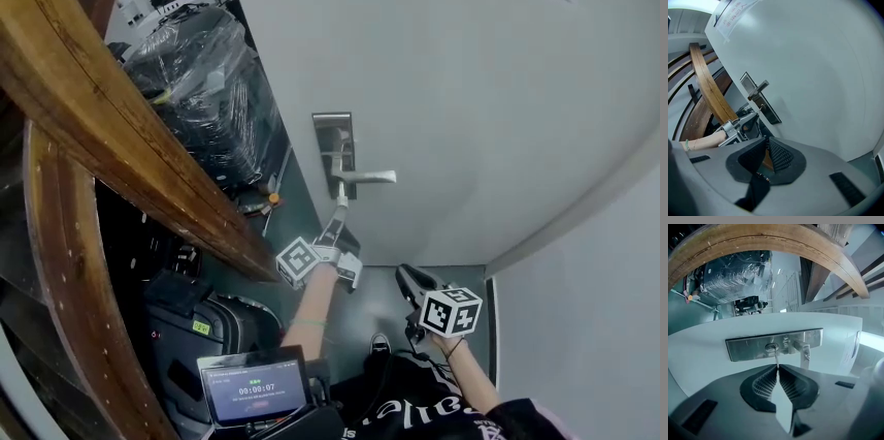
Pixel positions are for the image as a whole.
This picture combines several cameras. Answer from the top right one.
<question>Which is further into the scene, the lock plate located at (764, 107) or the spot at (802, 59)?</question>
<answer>Farther: the lock plate located at (764, 107)</answer>
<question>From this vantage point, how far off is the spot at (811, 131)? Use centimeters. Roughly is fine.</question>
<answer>Roughly 33 cm.</answer>
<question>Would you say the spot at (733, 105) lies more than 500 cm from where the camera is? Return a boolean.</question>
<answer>False</answer>
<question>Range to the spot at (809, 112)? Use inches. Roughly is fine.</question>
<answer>Looks like 11 in.</answer>
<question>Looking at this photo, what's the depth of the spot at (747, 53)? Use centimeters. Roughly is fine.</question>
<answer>It's about 23 cm away.</answer>
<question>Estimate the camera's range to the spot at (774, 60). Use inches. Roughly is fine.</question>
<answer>Depth: 9 in.</answer>
